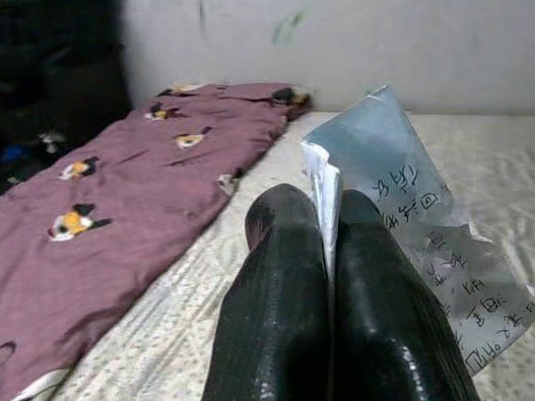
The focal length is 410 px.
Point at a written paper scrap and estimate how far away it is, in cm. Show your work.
Position in the image: (368, 150)
Opposite edges: (321, 125), (491, 361)
Size in the image = sqrt((491 - 321)^2 + (361 - 125)^2) = 291 px
Physical size ≈ 8.5 cm
Depth = focal length * physical size / size in the image = 410 * 8.5 / 291 = 12.0 cm
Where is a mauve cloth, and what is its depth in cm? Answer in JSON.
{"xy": [41, 296], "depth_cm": 67.6}
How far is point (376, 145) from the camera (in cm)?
11.1
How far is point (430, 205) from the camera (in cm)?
12.0
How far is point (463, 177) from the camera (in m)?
0.901
